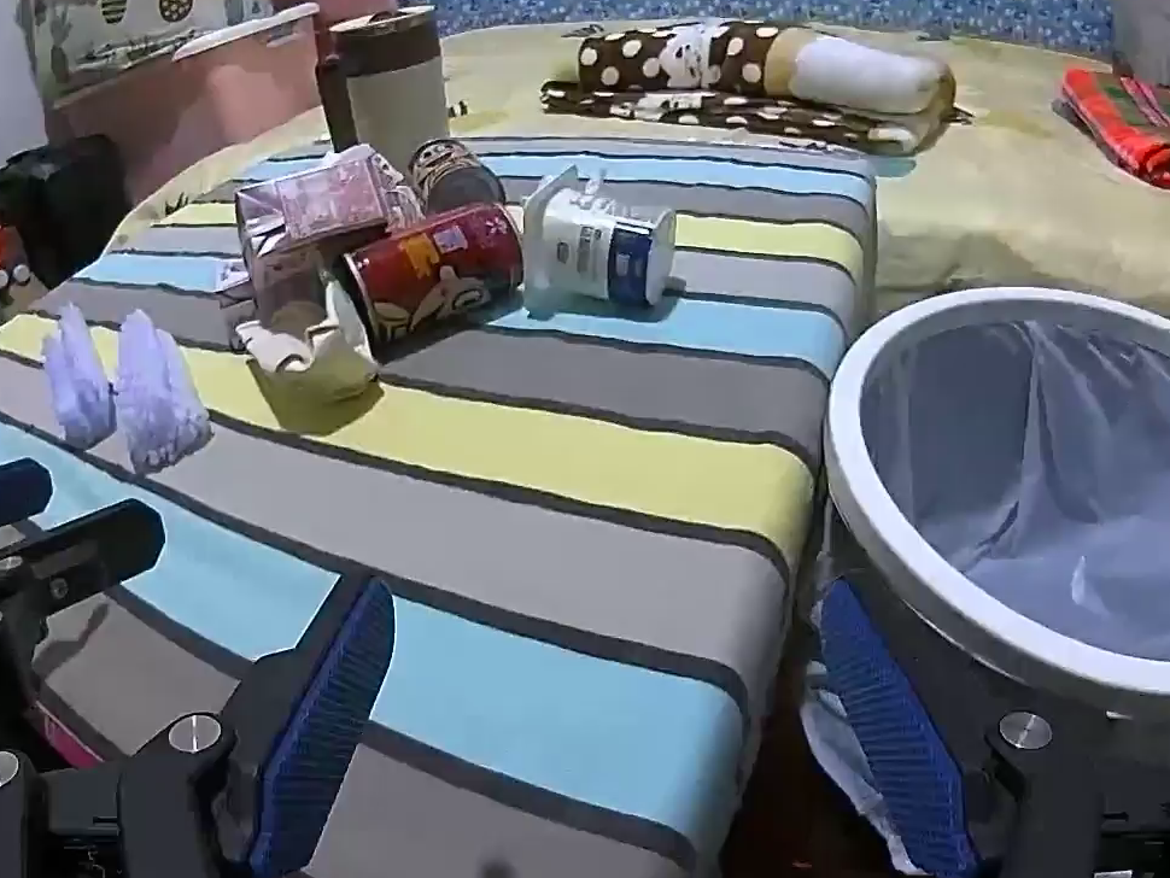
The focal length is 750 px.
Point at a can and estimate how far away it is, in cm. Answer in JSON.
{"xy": [454, 262], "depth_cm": 34.4}
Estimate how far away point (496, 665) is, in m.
0.20
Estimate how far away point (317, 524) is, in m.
0.26
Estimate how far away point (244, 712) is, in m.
0.08
